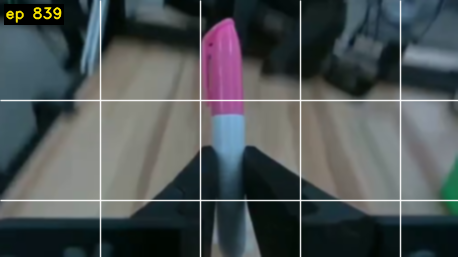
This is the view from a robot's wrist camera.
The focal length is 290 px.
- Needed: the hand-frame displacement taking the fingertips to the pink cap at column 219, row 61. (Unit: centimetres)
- left: 0.4 cm, up: 3.4 cm, forward: 1.0 cm
